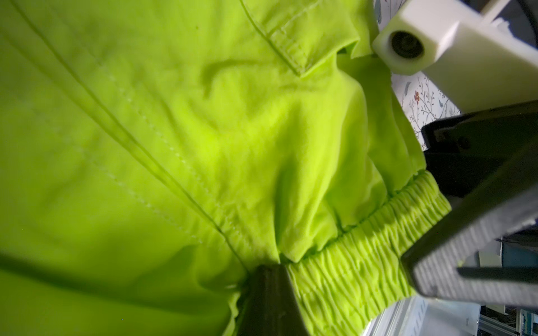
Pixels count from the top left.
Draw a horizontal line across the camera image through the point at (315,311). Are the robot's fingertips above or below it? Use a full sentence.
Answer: The robot's fingertips appear above the point at (315,311) in the camera image.
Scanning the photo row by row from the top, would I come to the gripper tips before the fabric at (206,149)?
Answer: Nope.
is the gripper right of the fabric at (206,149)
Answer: yep
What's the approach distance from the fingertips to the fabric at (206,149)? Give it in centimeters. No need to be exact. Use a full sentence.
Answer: The forward offset of the fabric at (206,149) from the gripper's fingertips along the gripper's axis is 1 cm.
